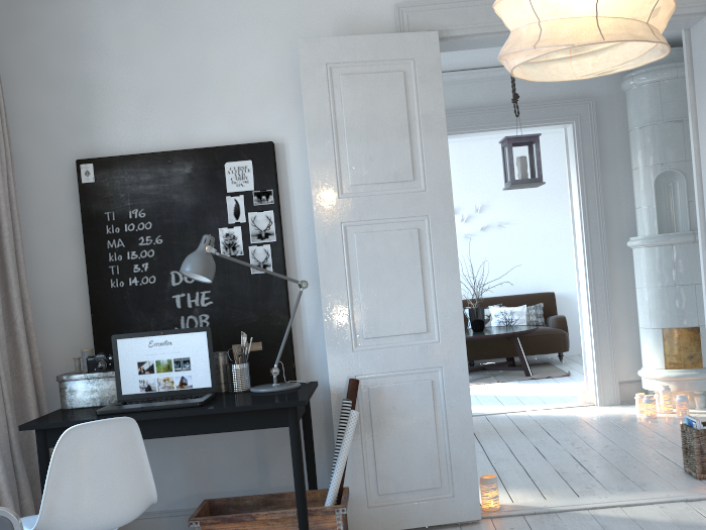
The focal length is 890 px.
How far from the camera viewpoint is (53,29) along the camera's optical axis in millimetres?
4391

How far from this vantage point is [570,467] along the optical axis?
5187 mm

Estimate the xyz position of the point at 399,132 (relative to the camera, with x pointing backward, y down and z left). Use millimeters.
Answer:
(-4219, -618, -220)

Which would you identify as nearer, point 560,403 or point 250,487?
point 250,487

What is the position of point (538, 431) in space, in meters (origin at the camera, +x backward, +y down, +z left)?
(-6.40, 1.20, -1.34)

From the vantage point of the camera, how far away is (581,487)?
472 cm

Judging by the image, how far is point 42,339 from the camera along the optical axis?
4.38m

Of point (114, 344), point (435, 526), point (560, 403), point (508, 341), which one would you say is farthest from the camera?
point (508, 341)

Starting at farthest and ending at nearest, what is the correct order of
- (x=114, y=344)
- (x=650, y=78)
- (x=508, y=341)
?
(x=508, y=341)
(x=650, y=78)
(x=114, y=344)

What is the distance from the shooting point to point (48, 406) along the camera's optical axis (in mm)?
4371

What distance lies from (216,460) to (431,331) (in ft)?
4.01

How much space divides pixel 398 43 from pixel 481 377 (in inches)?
244

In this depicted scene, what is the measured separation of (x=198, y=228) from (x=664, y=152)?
4003 millimetres

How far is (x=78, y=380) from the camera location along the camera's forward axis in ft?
13.1

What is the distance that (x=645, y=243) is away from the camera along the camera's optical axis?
6.79 m

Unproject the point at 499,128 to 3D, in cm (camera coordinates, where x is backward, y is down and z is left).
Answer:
(-732, -111, -120)

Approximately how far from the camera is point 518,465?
17.6 ft

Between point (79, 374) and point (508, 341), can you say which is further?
point (508, 341)

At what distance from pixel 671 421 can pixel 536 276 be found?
5059 mm

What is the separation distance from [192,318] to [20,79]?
56.1 inches

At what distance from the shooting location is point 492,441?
6.18 metres

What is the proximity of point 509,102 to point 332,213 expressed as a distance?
362 cm

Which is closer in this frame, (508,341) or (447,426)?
(447,426)
